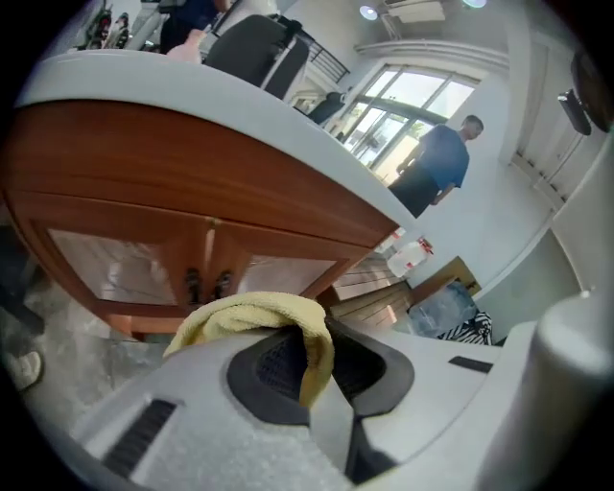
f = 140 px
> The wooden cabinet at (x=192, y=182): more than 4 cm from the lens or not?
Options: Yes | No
Yes
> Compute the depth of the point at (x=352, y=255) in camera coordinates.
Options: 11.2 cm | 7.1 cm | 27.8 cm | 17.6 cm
27.8 cm
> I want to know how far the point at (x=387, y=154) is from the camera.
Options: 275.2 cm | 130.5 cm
275.2 cm
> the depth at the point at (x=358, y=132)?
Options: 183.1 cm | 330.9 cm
330.9 cm
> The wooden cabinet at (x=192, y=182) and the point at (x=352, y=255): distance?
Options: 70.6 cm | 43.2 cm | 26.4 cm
26.4 cm
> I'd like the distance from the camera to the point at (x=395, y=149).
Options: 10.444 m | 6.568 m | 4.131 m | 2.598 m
2.598 m
